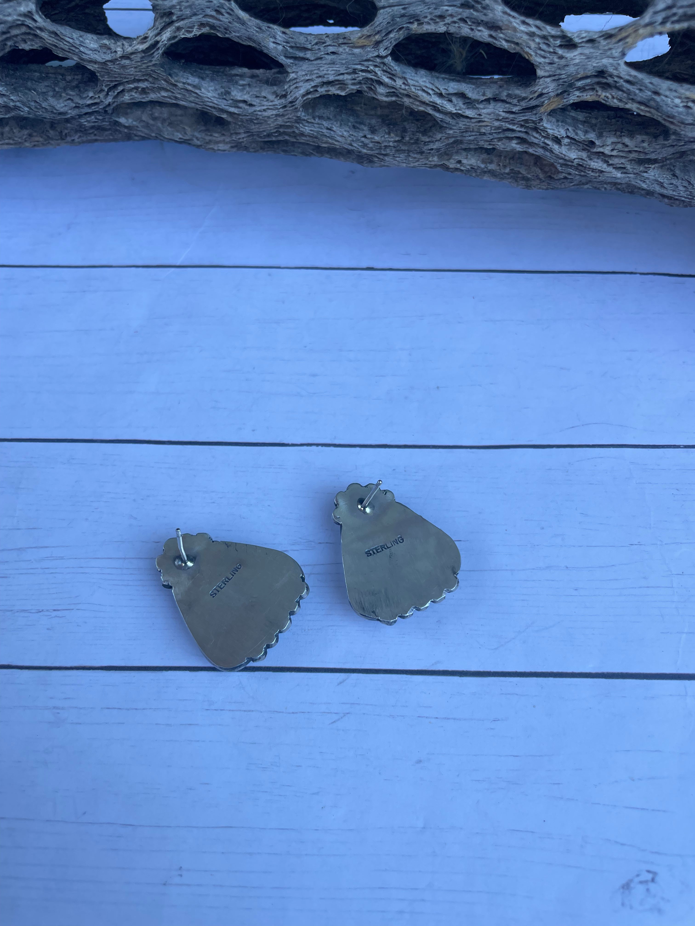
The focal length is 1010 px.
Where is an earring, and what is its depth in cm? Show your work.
Pixel: (231, 594)
Opposite edges: (164, 546), (284, 630)
Apparent size = sqrt((284 - 164)^2 + (630 - 546)^2) = 146 px
True size ≈ 2.6 cm
Depth = focal length * true size / apparent size = 1010 * 2.6 / 146 = 18.0 cm
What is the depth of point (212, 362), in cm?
20.1
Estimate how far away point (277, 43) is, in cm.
17.5
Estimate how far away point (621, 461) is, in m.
0.194
